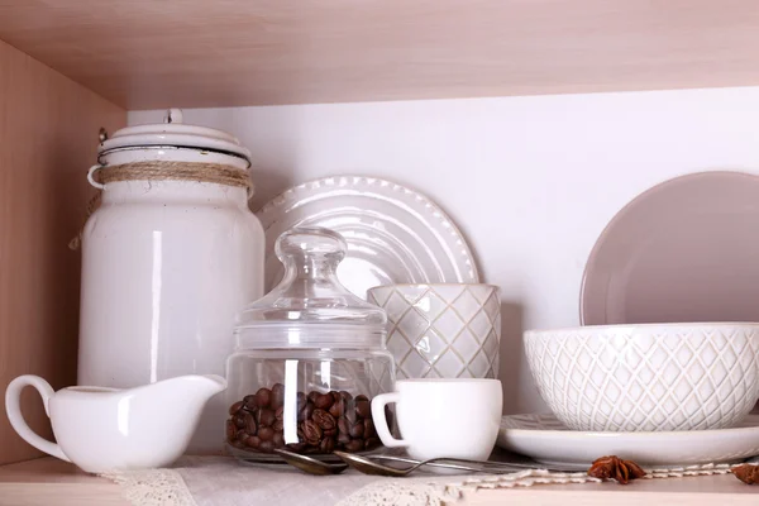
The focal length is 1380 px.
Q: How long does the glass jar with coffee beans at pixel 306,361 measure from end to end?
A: 169 mm
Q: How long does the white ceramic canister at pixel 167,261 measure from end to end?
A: 261 mm
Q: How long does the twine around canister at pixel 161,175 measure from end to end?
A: 121 mm
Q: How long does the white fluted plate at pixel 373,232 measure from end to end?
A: 186 mm
